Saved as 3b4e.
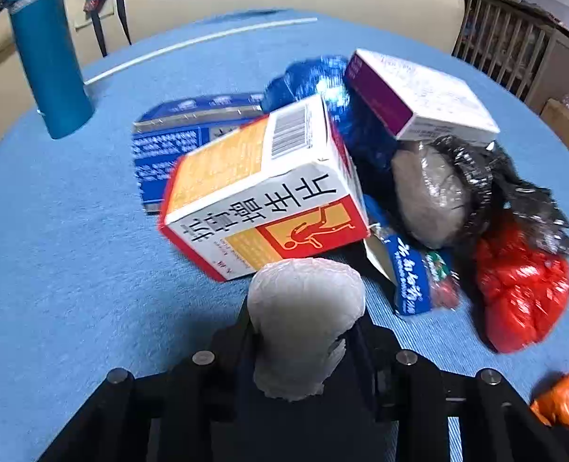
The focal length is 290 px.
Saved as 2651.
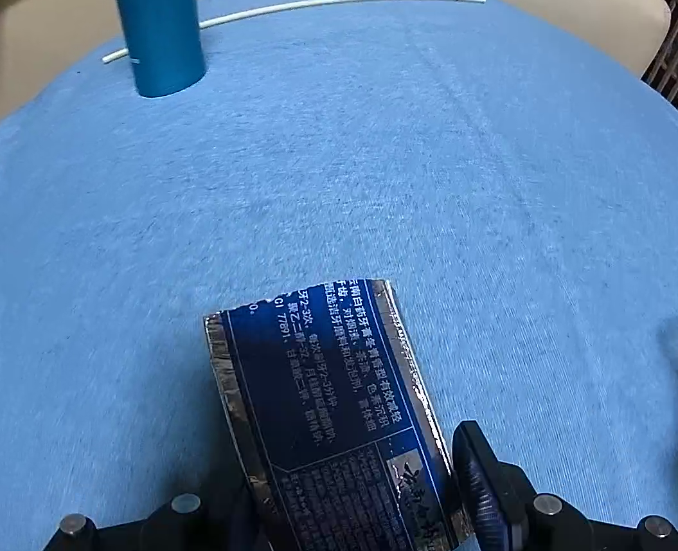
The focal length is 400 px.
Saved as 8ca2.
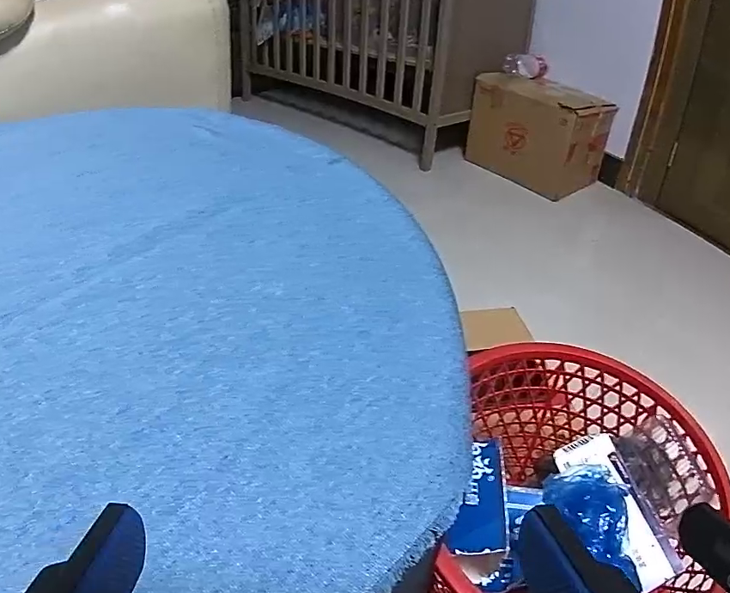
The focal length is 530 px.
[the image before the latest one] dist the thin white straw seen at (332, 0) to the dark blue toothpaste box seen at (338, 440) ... 49.7 centimeters
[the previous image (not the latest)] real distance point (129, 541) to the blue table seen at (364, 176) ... 19.2 centimeters
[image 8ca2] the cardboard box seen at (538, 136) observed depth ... 185.1 centimeters
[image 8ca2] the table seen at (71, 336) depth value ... 27.7 centimeters
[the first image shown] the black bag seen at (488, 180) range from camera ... 11.1 centimeters
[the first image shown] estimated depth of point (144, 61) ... 36.4 centimeters
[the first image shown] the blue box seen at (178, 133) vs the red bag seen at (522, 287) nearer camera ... The red bag
